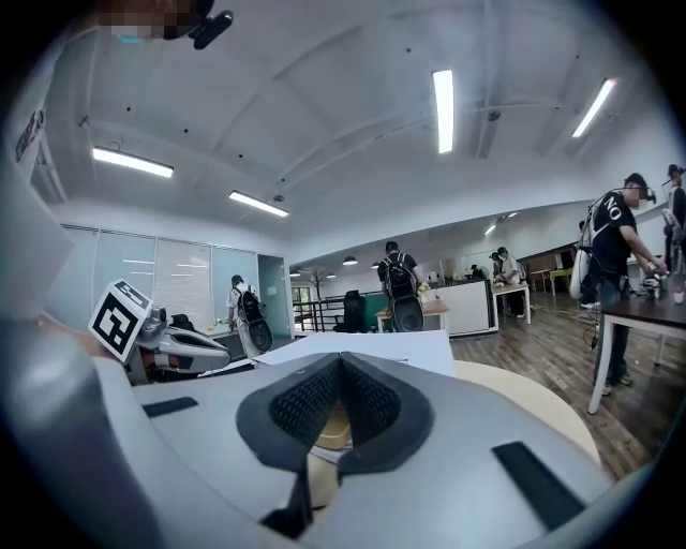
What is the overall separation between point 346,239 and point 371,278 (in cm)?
262.4

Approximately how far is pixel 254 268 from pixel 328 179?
283.0 centimetres

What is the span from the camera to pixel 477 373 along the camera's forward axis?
0.480 metres

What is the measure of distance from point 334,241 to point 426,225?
84.26 inches

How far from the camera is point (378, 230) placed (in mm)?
3447

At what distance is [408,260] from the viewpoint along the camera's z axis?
1.932m

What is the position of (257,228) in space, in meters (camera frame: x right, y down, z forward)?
(-2.289, -1.188, 4.066)

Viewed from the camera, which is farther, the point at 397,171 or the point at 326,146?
the point at 397,171

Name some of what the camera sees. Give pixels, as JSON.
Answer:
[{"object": "container", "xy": [330, 424]}]

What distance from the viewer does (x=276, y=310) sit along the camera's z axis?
4490 millimetres

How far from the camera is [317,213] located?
170.91 inches

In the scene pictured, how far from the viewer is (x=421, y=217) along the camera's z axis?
3003mm

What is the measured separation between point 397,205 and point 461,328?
110.88 inches

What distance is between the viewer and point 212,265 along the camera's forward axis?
9.338ft

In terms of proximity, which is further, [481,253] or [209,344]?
[481,253]

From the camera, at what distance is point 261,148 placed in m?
2.345

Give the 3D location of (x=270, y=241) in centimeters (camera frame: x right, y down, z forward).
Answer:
(-203.3, -87.6, 439.1)

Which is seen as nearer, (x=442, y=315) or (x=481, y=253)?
(x=442, y=315)
